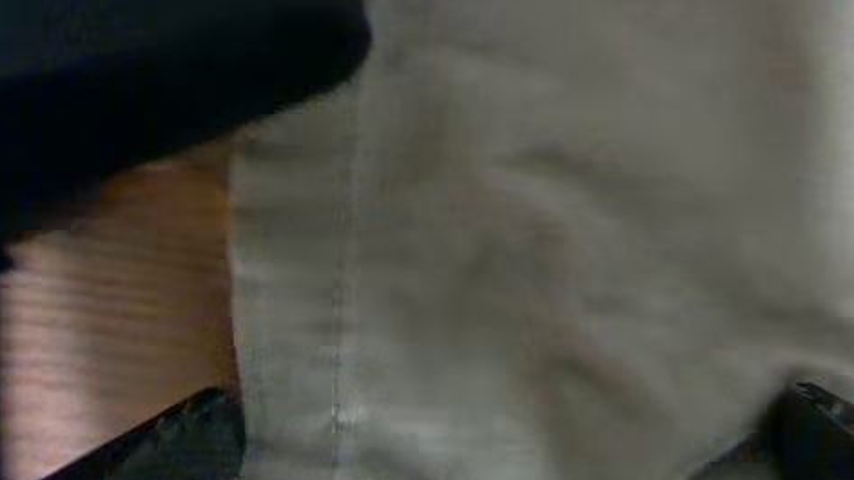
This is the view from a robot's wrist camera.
1. How far laterally do the gripper fingers have to travel to be aligned with the grey garment near x=648, y=198? Give it in m. Tell me briefly.
Approximately 0.024m right.
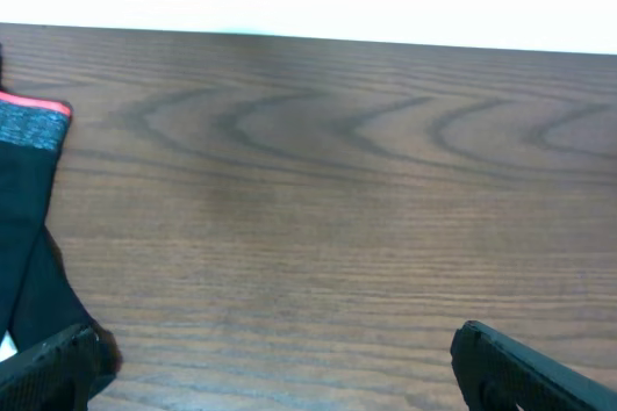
2. How far laterally do the gripper fingers have to travel to be aligned with the grey garment near x=22, y=125? Give it in m. Tell me briefly.
Approximately 0.218m left.
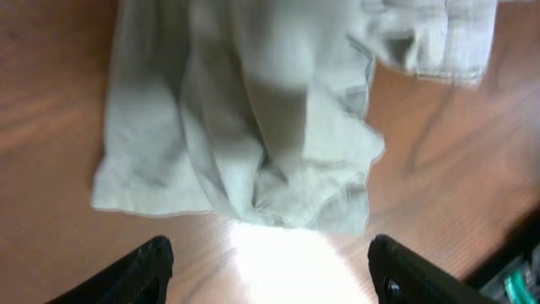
3. How far laterally do the gripper fingers have to travel to be aligned with the grey garment near x=240, y=139? Give it in m. Tell me briefly.
Approximately 0.028m left.
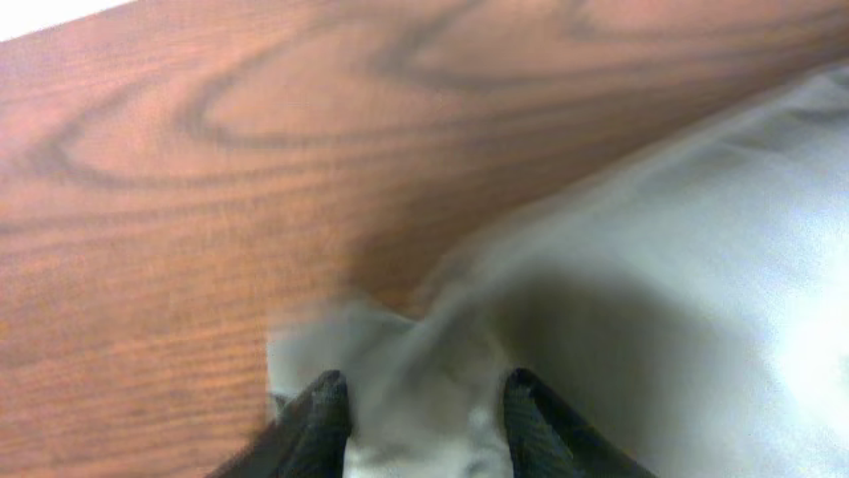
4. How far laterally do the gripper fingers have to travel to be aligned with the grey garment near x=655, y=290? Give it in m. Tell me briefly.
Approximately 0.092m right.
